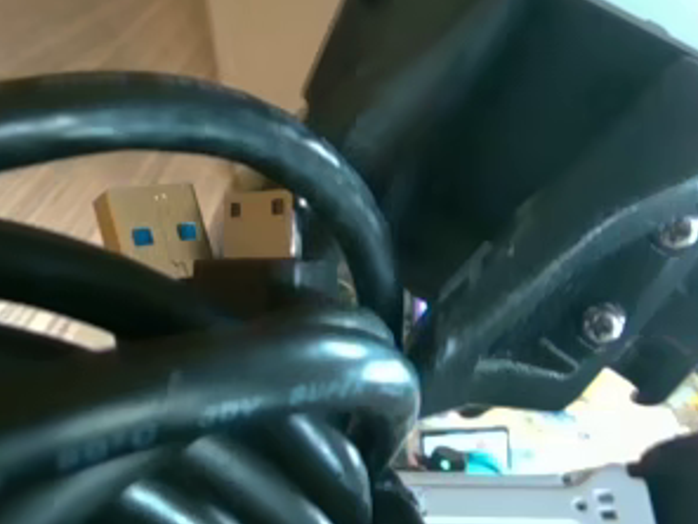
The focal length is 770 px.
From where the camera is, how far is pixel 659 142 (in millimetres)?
112

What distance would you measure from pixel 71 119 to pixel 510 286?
0.057 meters

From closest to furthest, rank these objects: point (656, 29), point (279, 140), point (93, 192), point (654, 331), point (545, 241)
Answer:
1. point (279, 140)
2. point (545, 241)
3. point (656, 29)
4. point (654, 331)
5. point (93, 192)

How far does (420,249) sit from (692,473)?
0.357 metres

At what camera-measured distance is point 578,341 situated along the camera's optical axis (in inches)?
5.20

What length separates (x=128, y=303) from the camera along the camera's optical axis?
7.1 centimetres

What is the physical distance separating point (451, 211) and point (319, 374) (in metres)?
0.082

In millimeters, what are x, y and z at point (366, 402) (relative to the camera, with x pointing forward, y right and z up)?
(80, 2, -14)

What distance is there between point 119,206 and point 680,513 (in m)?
0.417

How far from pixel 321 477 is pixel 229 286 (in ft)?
0.083

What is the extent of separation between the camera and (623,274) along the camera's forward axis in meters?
0.130

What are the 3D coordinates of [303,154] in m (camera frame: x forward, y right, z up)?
(0.083, -0.005, 0.012)

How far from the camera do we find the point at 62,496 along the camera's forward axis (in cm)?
6.0

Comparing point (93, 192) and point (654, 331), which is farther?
point (93, 192)

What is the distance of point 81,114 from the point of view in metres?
0.068

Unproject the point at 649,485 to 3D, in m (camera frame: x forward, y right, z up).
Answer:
(0.447, 0.167, -0.124)

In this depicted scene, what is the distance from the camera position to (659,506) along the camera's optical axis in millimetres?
438

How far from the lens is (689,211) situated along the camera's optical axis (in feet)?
0.382

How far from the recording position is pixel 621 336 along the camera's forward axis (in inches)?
5.24

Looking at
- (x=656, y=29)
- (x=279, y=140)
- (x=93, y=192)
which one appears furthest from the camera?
(x=93, y=192)

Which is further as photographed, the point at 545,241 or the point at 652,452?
the point at 652,452

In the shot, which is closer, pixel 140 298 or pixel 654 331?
pixel 140 298

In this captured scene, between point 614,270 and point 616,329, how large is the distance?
0.033 feet
